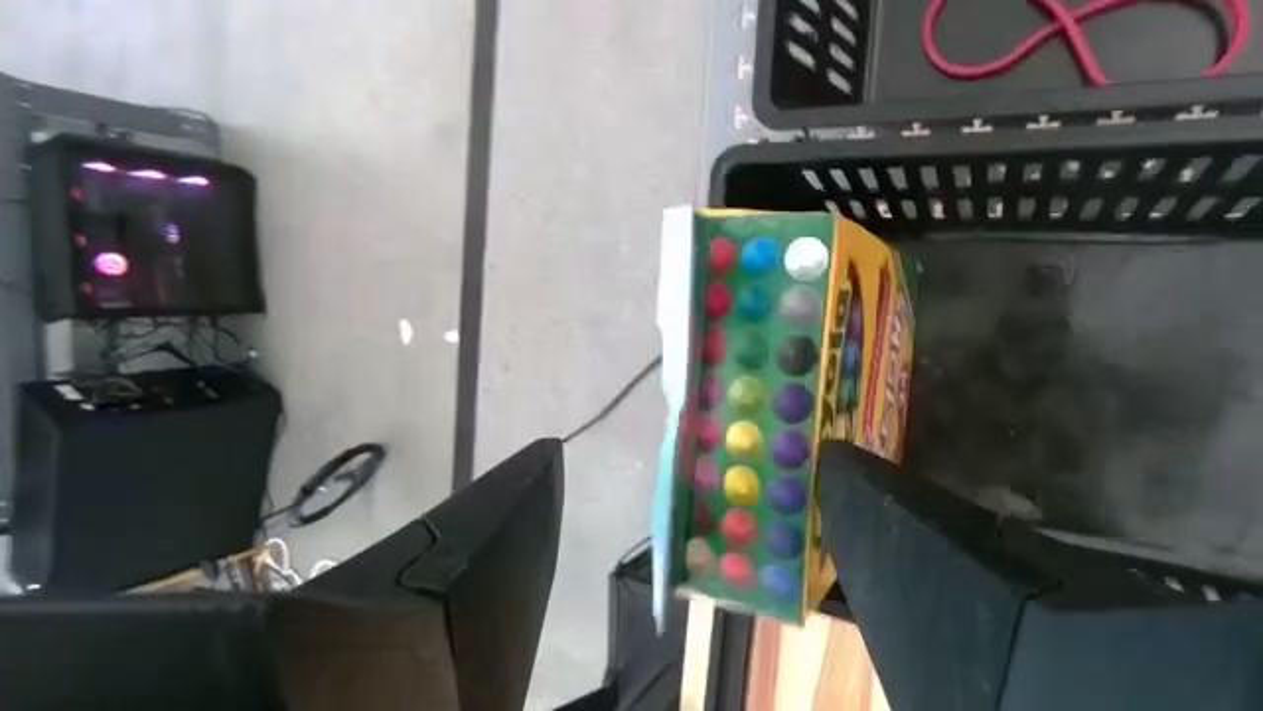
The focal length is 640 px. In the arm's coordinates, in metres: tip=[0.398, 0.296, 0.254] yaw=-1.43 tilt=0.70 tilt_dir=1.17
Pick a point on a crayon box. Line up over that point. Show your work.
Crayon box: pixel (778, 411)
Going straight down, the gripper lands at: (705, 469)
Error right in the picture ~ 0.012 m
Error up in the picture ~ 0.010 m
Picture right, in the arm's axes = (cos(yaw), sin(yaw)) = (cos(-1.43), sin(-1.43)) = (0.140, -0.990)
Picture up, in the arm's axes = (-sin(yaw), cos(yaw)) = (0.990, 0.140)
Move = error right * picture right + error up * picture up = 0.012 * (0.140, -0.990) + 0.010 * (0.990, 0.140) = (0.012, -0.010) m
Goal = tip + move = (0.398, 0.296) + (0.012, -0.010) = (0.410, 0.286) m
Distance to move = sqrt(0.012**2 + (-0.010)**2) = 0.016 m
Lined up to begin with (within 0.02 m)? 0.016 < 0.02, so yes
